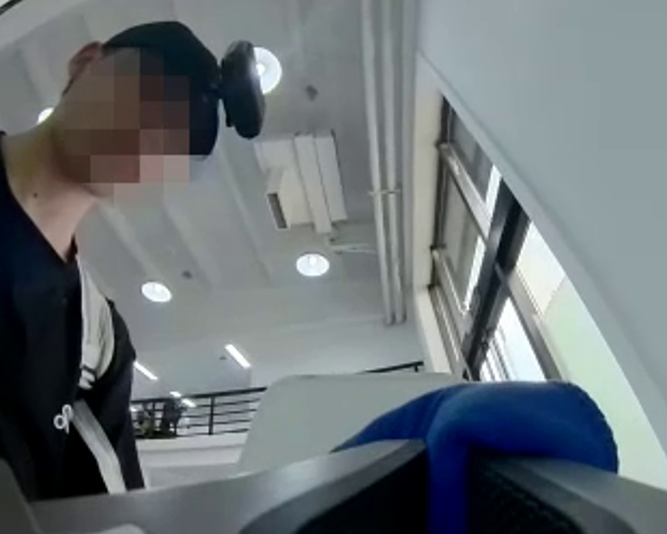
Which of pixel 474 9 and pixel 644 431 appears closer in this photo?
pixel 644 431

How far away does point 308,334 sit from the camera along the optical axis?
22.344ft

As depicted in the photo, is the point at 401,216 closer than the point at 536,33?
No

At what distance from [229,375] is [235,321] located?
131.0 cm

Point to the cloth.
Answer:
(498, 425)

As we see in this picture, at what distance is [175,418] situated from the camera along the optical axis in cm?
591.5

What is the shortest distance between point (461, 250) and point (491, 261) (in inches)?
63.40

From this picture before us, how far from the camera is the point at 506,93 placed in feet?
3.848

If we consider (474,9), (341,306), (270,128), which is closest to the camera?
(474,9)

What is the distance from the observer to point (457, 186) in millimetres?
2798

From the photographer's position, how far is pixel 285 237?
539.7 cm

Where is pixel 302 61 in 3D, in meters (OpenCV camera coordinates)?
(-0.496, -2.432, 3.738)

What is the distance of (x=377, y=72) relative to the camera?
3134 mm

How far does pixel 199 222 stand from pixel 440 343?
4.047 m

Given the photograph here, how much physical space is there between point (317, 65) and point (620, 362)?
4.255 m

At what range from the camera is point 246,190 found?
476.9 cm

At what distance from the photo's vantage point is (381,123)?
3.583 meters

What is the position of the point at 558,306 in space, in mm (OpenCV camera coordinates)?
(1190, 213, 1460)
